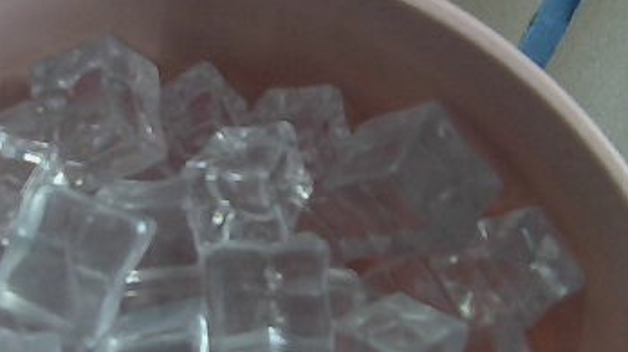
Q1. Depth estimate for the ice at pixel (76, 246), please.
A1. 6.1 inches

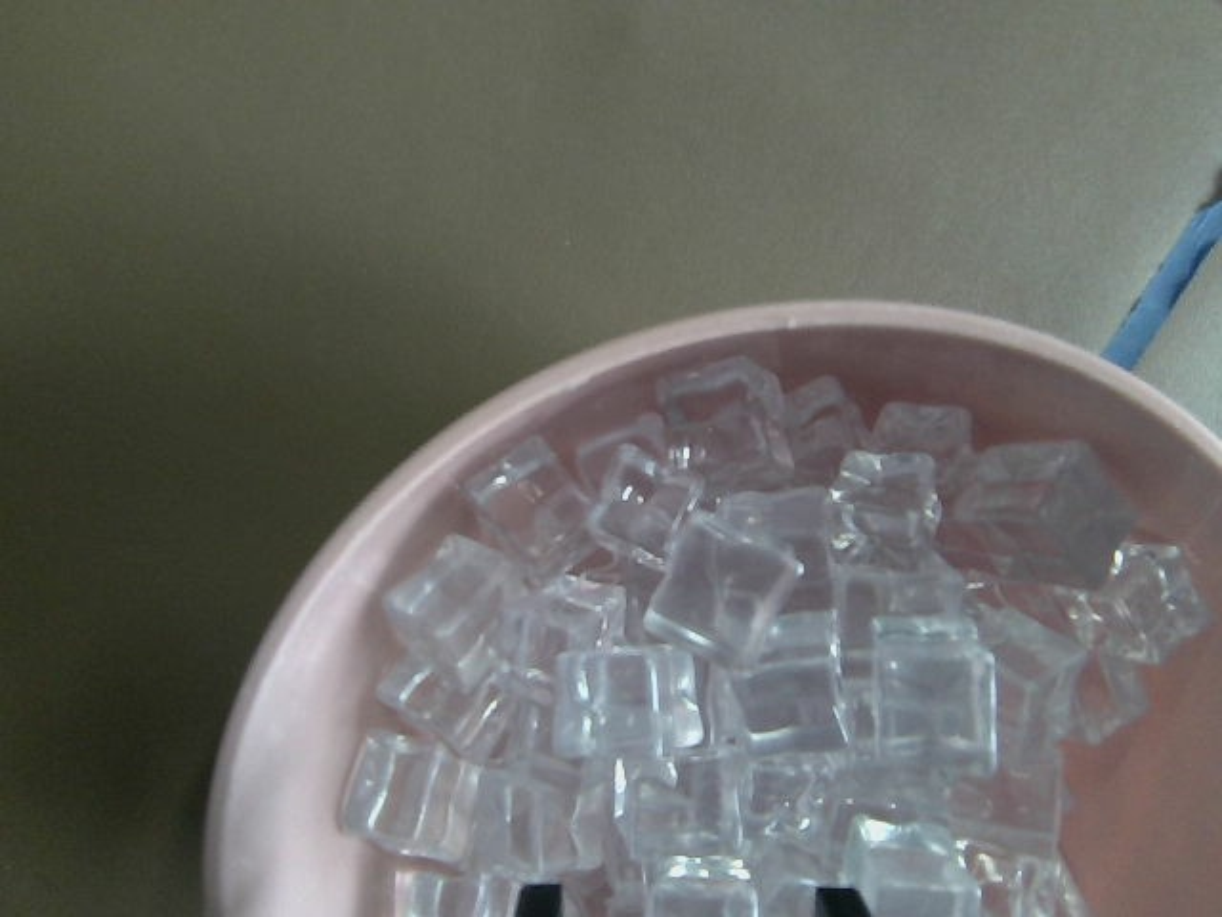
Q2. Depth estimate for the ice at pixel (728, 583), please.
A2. 6.7 inches

